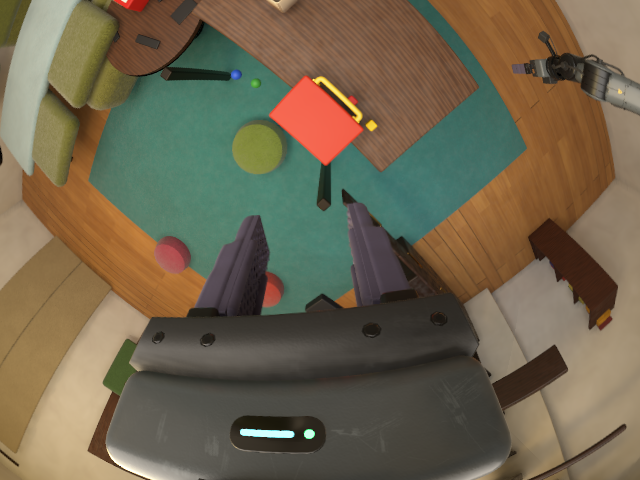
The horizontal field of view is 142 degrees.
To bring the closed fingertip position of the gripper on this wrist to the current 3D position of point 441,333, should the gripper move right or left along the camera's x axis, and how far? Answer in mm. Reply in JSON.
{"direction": "right", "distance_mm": 38}

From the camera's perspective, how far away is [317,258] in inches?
84.98

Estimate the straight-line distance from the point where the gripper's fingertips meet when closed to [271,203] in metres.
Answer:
1.802

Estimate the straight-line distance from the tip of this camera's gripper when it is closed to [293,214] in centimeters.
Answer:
181.0

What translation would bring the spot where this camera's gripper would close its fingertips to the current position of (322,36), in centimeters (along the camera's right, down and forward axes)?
(1.7, -68.8, 53.7)

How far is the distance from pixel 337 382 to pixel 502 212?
7.967 feet

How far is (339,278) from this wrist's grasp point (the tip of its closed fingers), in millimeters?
2152

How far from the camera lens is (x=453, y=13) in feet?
3.544

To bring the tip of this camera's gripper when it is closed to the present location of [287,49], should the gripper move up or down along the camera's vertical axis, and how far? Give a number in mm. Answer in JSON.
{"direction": "up", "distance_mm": 652}

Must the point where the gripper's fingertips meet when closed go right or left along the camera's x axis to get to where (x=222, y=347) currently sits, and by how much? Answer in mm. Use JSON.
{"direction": "left", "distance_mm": 17}

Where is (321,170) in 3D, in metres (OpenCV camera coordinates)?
(0.009, -0.406, 1.470)

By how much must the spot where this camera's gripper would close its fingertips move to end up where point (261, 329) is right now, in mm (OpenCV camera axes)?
(-7, 30, -89)

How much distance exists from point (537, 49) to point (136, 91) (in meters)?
3.111

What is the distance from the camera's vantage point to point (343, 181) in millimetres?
1787

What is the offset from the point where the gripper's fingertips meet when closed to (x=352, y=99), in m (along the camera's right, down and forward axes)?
(0.118, -0.471, 0.630)

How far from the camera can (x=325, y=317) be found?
65 millimetres

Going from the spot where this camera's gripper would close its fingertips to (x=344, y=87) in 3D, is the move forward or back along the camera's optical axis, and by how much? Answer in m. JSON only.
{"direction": "forward", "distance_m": 0.637}

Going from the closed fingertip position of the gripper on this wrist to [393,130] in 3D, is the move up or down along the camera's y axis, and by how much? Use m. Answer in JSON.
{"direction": "up", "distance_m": 0.396}

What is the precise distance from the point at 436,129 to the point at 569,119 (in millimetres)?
1430

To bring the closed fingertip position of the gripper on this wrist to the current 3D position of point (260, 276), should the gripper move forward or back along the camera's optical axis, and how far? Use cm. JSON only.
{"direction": "back", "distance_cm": 2.0}
